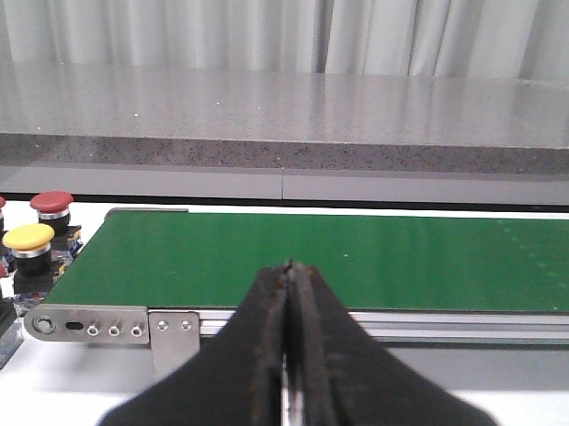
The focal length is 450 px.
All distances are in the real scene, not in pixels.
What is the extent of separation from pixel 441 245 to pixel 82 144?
17.87 inches

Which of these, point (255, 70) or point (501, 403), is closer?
point (501, 403)

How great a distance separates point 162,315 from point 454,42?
107.3 cm

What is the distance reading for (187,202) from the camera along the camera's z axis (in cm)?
63.1

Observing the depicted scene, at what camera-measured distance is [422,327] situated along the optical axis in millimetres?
318

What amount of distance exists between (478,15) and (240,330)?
1220mm

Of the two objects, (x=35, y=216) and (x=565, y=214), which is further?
(x=565, y=214)

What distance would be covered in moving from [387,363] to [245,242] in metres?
0.326

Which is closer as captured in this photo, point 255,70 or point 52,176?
point 52,176

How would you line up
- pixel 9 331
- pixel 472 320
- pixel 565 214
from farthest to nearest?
pixel 565 214, pixel 9 331, pixel 472 320

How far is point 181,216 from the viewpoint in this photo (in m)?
0.439

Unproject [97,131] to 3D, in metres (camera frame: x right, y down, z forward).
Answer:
(-0.245, -0.107, 0.592)

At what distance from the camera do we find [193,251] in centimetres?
37.9

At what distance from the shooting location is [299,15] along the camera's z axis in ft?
3.540

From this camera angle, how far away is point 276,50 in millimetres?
1119

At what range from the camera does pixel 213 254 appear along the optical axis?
0.376 metres

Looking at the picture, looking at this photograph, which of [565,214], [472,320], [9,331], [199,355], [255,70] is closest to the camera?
[199,355]

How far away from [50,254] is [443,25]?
1038 mm

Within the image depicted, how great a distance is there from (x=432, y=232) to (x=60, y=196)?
0.365 meters

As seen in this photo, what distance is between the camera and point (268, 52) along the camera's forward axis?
1.120 m

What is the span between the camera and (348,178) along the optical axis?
0.615 m

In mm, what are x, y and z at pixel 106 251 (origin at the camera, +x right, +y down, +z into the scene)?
(-147, 31, 376)

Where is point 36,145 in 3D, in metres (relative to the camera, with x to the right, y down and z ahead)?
(-0.319, -0.087, 0.583)
